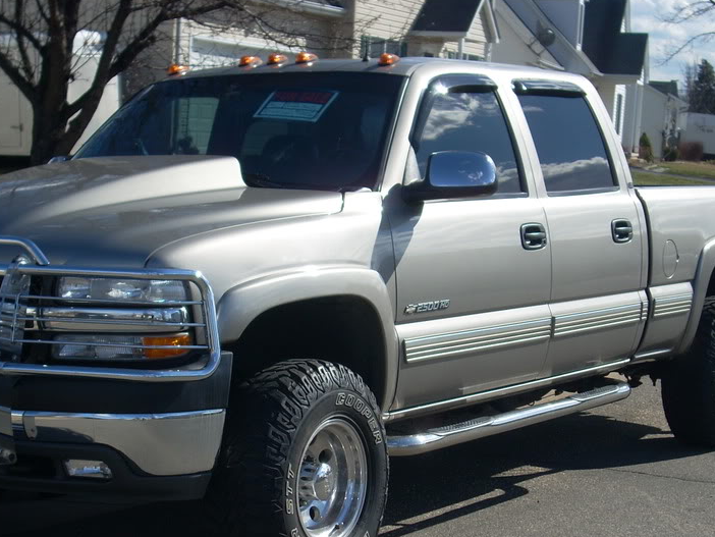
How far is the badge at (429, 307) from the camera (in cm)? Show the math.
Edges: (403, 310), (449, 304)
Actual span ~ 17.7 cm
Span in pixels = sqrt((449 - 403)**2 + (310 - 304)**2) = 46 px
Focal length ~ 1630 px
Depth = focal length * actual span / span in pixels = 1630 * 17.7 / 46 = 627.2 cm
